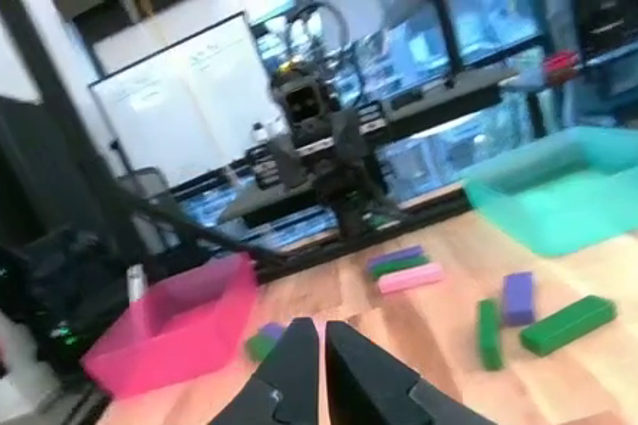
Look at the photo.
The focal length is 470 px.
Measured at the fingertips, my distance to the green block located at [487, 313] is 346 mm.
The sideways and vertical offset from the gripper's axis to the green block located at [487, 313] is 165 mm to the right and 134 mm down.
